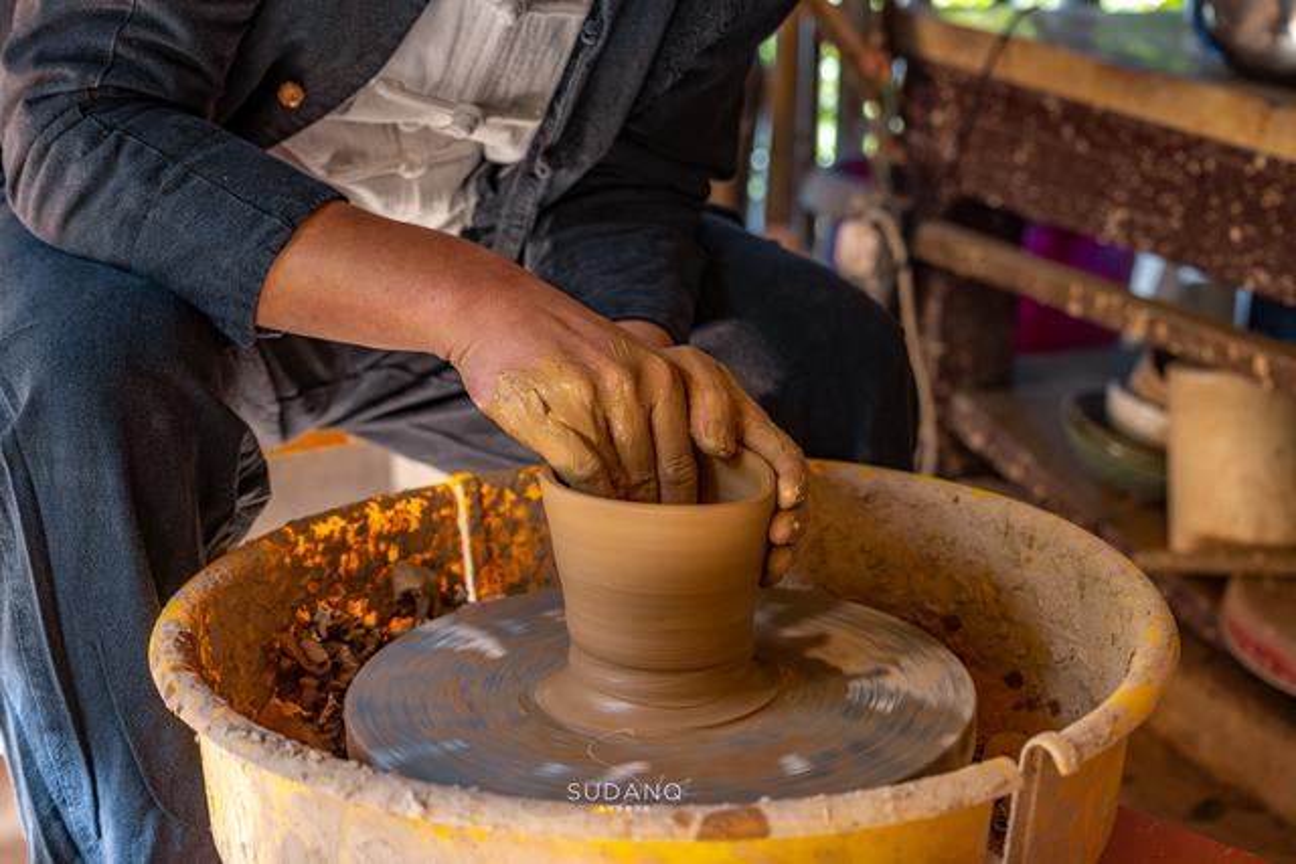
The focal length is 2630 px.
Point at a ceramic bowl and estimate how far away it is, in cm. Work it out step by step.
Pixel: (1112, 450)
Opposite edges: (1066, 405), (1161, 498)
Size in pixels = sqrt((1161 - 1066)**2 + (498 - 405)**2) = 133 px
Actual size ~ 11.4 cm
Distance from the camera = focal length * actual size / size in pixels = 2630 * 11.4 / 133 = 225.4 cm
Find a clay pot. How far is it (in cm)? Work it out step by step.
Pixel: (661, 603)
Opposite edges: (620, 729), (709, 458)
Size in pixels = sqrt((709 - 620)**2 + (729 - 458)**2) = 285 px
Actual size ~ 14.4 cm
Distance from the camera = focal length * actual size / size in pixels = 2630 * 14.4 / 285 = 132.9 cm
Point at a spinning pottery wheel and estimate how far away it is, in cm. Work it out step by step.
Pixel: (772, 749)
Opposite edges: (347, 713), (973, 701)
Size in pixels = sqrt((973 - 347)**2 + (713 - 701)**2) = 626 px
Actual size ~ 31.4 cm
Distance from the camera = focal length * actual size / size in pixels = 2630 * 31.4 / 626 = 131.9 cm
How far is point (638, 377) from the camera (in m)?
1.315
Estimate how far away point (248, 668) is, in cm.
138.9
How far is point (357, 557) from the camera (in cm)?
147.7
